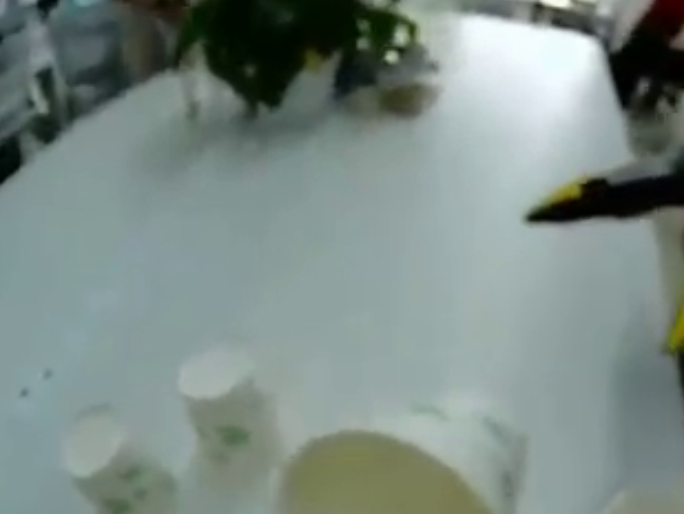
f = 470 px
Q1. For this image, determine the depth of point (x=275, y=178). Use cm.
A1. Maybe 63.7 cm.

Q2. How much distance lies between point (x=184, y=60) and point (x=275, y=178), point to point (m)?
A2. About 0.302 m apart.

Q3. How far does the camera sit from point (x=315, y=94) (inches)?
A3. Roughly 29.9 in from the viewpoint.

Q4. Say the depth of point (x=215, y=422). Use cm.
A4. Somewhere near 27.6 cm.

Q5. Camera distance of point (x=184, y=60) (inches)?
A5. The camera is 28.3 in from point (x=184, y=60).

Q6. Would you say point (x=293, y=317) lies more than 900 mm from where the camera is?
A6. no

